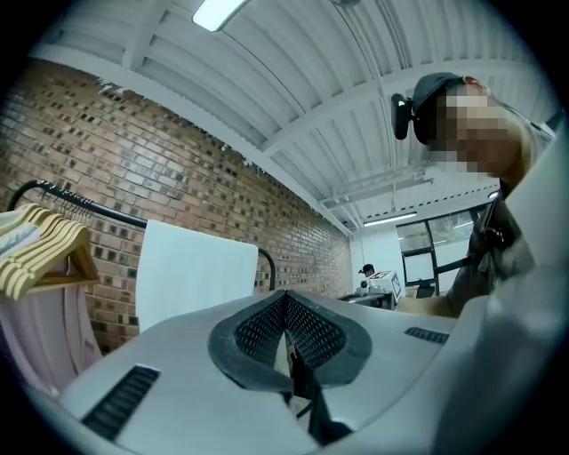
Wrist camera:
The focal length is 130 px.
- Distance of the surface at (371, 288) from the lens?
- 27.5 cm
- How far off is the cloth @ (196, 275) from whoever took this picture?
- 36.7 cm
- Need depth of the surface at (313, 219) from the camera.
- 207.7 cm
